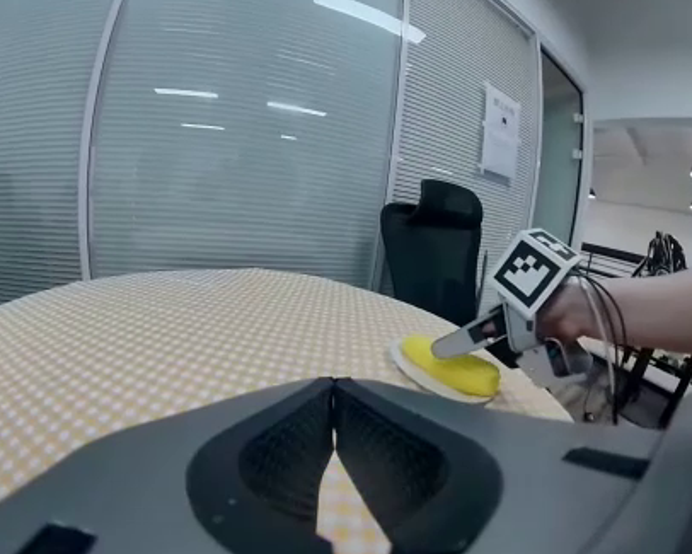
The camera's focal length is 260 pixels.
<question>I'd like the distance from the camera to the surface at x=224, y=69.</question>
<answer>61.7 cm</answer>
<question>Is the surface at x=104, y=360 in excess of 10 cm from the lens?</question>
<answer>yes</answer>
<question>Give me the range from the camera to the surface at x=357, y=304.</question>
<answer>61.3 cm</answer>
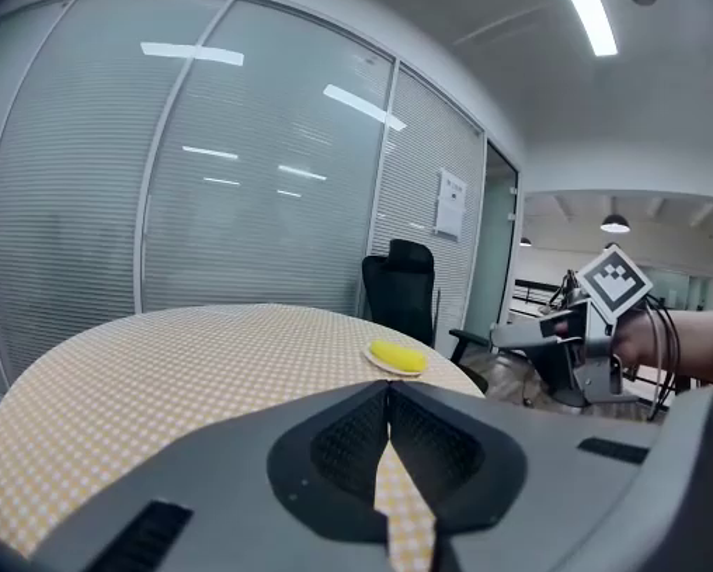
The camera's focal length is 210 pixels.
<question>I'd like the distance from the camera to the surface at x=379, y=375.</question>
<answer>44.3 cm</answer>
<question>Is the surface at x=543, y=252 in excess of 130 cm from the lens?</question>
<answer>yes</answer>
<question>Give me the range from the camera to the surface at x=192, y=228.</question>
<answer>76.1 cm</answer>
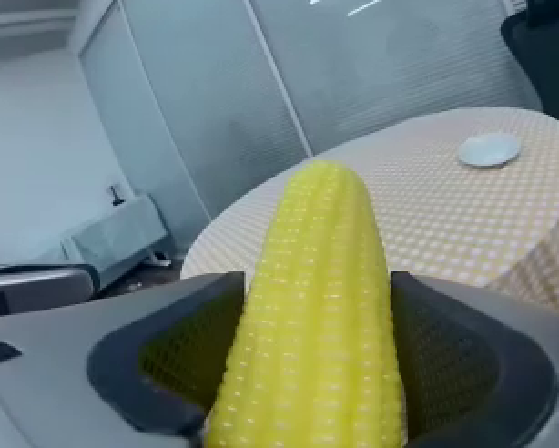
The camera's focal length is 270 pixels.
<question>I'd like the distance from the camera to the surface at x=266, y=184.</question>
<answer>105.7 cm</answer>
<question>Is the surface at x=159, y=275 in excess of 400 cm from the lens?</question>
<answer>no</answer>
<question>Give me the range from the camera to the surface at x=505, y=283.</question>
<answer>25.1 cm</answer>
